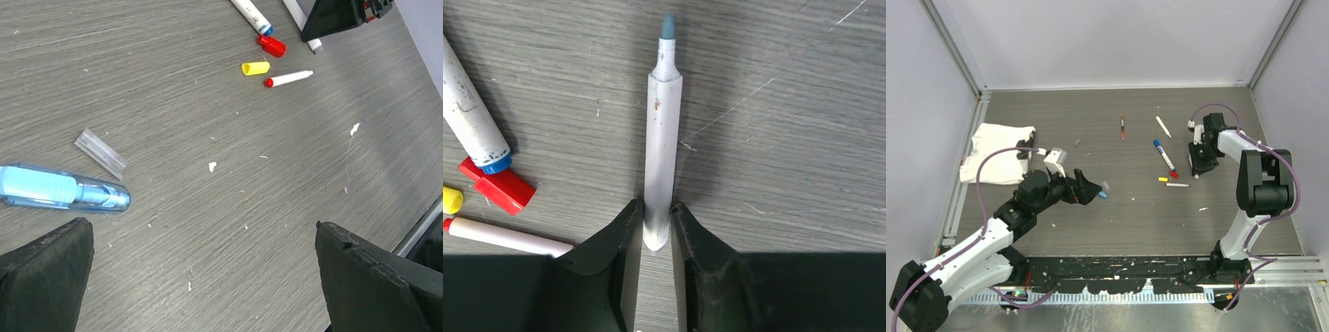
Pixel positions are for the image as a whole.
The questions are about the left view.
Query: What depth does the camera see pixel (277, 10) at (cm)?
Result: 46.8 centimetres
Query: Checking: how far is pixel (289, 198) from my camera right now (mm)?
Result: 390 millimetres
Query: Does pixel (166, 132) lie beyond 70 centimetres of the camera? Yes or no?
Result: no
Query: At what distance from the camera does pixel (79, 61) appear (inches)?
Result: 11.8 inches
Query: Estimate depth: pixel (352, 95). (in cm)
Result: 51.0 centimetres
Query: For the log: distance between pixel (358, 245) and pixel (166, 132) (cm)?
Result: 24.0 centimetres
